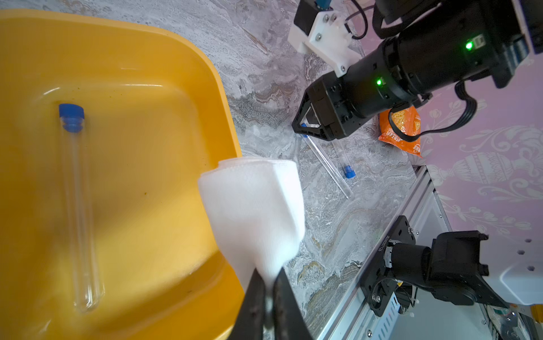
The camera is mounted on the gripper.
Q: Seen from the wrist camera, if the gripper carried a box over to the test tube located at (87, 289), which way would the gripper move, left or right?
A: Left.
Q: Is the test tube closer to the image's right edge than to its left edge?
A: No.
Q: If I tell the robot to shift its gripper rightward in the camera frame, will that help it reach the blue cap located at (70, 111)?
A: No.
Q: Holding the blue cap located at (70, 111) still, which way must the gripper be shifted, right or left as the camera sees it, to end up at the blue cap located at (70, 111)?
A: Left.
